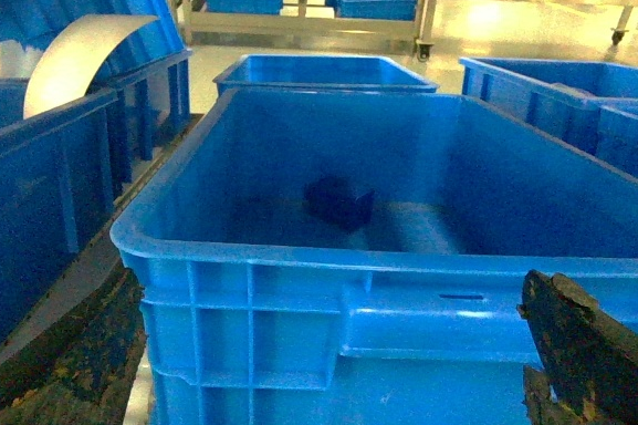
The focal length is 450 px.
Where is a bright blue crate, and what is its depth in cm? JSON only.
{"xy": [297, 72], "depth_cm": 99.7}
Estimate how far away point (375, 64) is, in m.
0.976
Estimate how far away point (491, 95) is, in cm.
84.9
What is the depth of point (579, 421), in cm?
7.9
